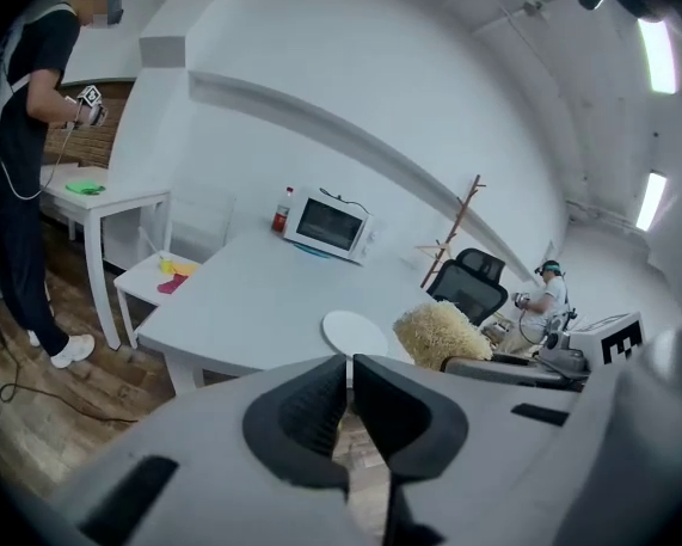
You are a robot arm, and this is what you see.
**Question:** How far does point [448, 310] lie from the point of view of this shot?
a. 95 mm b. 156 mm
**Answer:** b

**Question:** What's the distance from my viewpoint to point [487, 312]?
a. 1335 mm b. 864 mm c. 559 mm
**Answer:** b

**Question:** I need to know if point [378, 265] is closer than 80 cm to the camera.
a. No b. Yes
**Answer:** a

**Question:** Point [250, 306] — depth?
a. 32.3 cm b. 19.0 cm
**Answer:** a

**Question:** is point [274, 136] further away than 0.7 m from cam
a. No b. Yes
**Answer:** b

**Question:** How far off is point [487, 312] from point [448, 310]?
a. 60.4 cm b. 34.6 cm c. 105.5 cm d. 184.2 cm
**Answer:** c

